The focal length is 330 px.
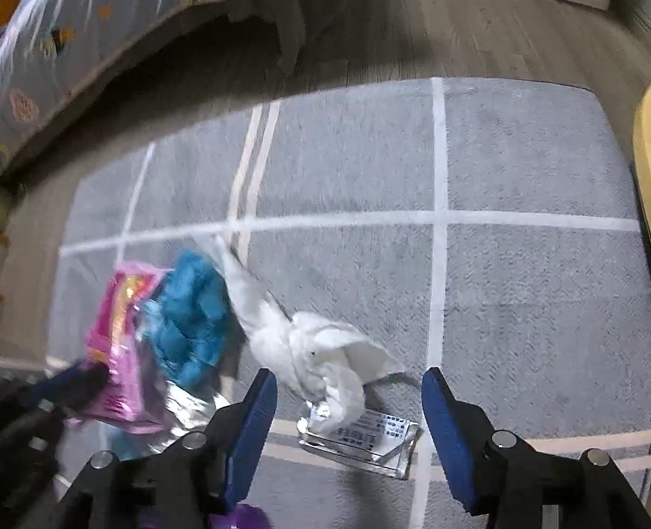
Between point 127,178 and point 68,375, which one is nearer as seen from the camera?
point 68,375

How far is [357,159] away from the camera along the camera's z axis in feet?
0.64

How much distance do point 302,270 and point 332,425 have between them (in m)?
0.09

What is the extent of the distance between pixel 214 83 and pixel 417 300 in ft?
2.35

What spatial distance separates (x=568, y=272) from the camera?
0.445ft

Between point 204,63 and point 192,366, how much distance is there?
31.96 inches

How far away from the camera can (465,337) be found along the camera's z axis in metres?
0.15

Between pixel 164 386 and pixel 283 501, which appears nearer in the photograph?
pixel 283 501

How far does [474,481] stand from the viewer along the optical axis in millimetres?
56

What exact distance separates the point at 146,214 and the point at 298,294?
15.9cm

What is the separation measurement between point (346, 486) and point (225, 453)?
106 millimetres

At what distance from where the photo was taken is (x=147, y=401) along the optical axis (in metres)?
0.17

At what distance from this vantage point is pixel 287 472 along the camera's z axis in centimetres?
15.5

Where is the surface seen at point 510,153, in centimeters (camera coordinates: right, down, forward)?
(10.5, -6.7, 16.3)

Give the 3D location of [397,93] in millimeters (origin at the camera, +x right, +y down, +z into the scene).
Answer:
(46, -116, 198)

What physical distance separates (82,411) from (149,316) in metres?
0.07

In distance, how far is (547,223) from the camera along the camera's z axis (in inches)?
5.75

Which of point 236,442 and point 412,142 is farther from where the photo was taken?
point 412,142

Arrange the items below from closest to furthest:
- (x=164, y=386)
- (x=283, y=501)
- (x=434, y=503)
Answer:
(x=434, y=503), (x=283, y=501), (x=164, y=386)

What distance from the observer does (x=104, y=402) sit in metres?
0.15

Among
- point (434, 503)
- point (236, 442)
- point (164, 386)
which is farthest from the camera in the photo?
point (164, 386)

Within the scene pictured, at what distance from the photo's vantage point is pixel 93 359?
0.548 ft

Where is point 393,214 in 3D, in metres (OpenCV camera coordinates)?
(0.037, -0.027, 0.176)
